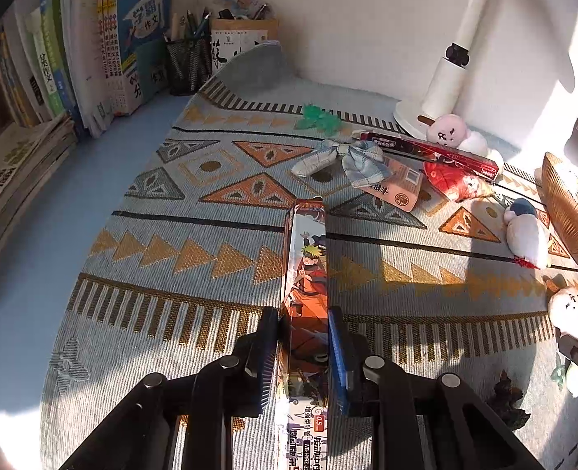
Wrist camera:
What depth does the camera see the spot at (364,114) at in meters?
0.31
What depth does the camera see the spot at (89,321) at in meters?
0.12
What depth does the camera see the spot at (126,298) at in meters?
0.13
